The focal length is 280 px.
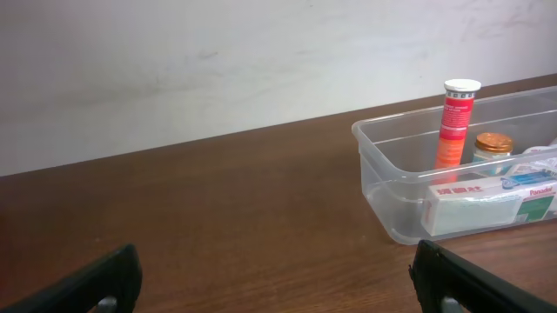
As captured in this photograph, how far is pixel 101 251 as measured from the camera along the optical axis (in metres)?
0.364

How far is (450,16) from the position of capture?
58.3cm

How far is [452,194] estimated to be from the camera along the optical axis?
264mm

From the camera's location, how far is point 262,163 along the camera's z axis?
1.641 feet

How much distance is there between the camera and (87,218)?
43.2 centimetres

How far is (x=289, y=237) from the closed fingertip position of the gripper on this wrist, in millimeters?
253

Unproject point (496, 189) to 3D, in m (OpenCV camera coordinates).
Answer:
(0.220, 0.032, 0.283)

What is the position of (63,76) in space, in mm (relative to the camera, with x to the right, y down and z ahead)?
(-410, -154, 530)

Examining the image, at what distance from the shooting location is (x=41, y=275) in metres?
0.342

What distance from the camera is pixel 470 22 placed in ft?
1.954

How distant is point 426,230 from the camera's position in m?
0.290

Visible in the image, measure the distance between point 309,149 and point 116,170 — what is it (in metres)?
0.383

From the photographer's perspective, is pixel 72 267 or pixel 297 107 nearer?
pixel 72 267

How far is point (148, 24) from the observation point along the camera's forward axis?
1.678 feet

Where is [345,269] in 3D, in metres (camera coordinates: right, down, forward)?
(0.068, 0.116, 0.290)

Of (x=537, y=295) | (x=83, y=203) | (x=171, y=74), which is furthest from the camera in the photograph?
(x=171, y=74)

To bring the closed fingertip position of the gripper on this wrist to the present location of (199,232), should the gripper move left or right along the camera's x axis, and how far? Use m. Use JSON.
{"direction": "left", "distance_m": 0.103}

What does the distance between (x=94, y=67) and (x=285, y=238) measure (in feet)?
1.597

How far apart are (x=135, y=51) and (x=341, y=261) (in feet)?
1.682

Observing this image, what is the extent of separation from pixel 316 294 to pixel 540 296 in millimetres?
191

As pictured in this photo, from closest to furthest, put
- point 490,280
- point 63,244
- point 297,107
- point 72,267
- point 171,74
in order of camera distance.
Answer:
point 490,280, point 72,267, point 63,244, point 171,74, point 297,107

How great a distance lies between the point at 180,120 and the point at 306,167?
306mm

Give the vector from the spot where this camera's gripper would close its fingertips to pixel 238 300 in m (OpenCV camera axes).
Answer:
(-0.039, 0.108, 0.182)

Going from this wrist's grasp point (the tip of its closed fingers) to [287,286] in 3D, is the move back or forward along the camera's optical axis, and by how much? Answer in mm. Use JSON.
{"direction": "forward", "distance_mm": 188}

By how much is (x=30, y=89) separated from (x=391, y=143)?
0.651 meters

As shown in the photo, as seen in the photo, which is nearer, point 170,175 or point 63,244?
point 63,244

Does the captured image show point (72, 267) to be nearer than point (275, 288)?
No
